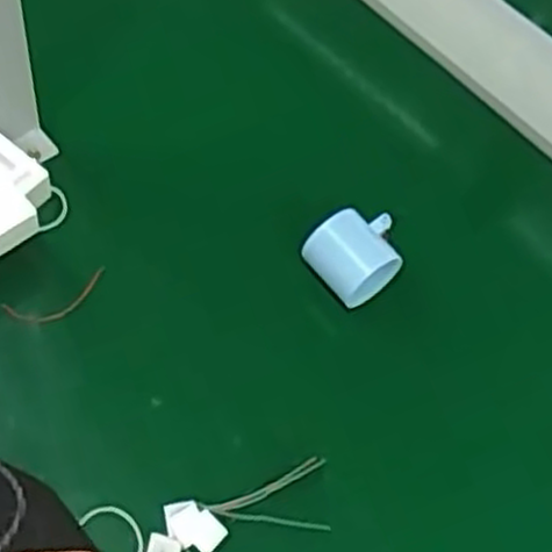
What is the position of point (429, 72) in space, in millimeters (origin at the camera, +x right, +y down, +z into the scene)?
(248, -333, 1453)

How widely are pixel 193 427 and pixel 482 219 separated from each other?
94.1 cm

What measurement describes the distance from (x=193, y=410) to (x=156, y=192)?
34.38 inches

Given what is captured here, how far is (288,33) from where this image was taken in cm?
142.1

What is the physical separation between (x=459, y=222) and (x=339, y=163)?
213mm

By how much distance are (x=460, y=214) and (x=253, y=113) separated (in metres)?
0.374

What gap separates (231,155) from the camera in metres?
1.490

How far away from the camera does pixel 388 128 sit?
1478mm

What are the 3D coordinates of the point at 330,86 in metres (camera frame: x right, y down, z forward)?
(0.090, -0.315, 1.463)

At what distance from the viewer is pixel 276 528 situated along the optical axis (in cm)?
58.2

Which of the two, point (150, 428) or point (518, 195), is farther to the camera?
point (518, 195)

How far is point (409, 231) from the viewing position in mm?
1484

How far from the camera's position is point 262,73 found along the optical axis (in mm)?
1458

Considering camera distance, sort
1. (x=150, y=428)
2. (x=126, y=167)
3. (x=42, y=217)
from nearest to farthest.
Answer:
(x=150, y=428) < (x=42, y=217) < (x=126, y=167)

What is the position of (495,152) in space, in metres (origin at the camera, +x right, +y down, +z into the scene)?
(0.349, -0.200, 1.454)

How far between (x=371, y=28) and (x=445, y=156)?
243mm

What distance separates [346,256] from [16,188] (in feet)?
0.819

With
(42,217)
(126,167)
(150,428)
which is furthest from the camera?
(126,167)

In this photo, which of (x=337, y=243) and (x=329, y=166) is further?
(x=329, y=166)

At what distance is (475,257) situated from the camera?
58.30 inches

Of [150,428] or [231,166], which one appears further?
[231,166]

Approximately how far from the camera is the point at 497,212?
1447 millimetres

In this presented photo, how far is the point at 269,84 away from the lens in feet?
4.805
